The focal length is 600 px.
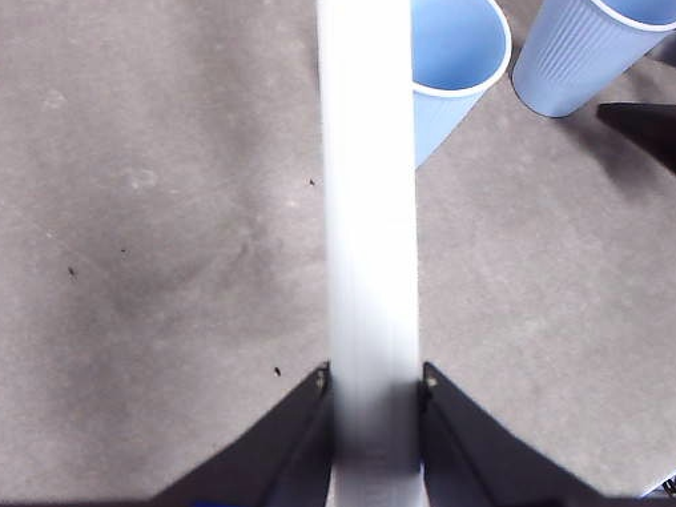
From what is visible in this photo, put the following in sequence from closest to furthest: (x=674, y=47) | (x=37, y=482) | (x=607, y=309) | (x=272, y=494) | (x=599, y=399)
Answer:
(x=272, y=494), (x=37, y=482), (x=599, y=399), (x=607, y=309), (x=674, y=47)

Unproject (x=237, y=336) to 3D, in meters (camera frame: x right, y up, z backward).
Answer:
(-0.055, -0.046, -0.338)

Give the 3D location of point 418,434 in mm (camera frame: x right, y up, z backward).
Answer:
(16, -36, -118)

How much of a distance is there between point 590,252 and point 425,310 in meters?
0.128

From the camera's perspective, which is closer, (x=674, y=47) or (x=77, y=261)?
(x=77, y=261)

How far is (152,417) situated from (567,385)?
23.8cm

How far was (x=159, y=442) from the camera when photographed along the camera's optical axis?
0.311m

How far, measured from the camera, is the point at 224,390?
0.325 metres

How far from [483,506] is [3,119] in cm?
37.5

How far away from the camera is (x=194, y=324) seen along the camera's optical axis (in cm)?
33.7

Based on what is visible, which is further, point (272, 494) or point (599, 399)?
point (599, 399)

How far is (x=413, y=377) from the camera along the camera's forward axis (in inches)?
4.59

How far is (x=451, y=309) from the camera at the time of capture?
0.366 meters

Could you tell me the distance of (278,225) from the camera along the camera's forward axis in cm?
36.8

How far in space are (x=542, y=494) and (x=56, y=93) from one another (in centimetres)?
38.1

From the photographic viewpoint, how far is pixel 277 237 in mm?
364

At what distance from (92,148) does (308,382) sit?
29.8 cm

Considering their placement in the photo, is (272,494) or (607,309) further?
(607,309)

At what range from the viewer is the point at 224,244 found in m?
0.358

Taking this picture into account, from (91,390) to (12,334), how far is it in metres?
0.050

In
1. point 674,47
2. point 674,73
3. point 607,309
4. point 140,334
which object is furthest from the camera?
point 674,73

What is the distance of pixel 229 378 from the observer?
328mm

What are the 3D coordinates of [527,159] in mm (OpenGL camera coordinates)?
(133, 67, -419)
